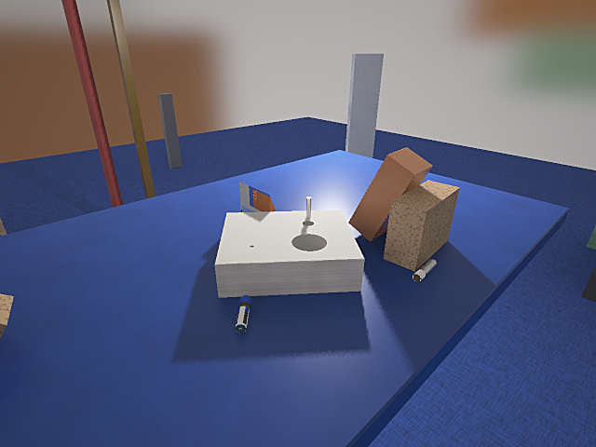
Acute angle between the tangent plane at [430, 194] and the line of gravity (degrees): 90
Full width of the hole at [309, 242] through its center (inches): 1.6
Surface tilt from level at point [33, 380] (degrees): 0
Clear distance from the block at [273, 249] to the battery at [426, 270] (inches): 2.5
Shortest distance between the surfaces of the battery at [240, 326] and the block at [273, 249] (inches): 0.4
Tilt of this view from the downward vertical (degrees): 64
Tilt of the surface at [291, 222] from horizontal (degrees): 0
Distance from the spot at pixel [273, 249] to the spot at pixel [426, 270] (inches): 7.1
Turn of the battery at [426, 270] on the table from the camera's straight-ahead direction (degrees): 42
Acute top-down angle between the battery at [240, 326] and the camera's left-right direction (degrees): 89
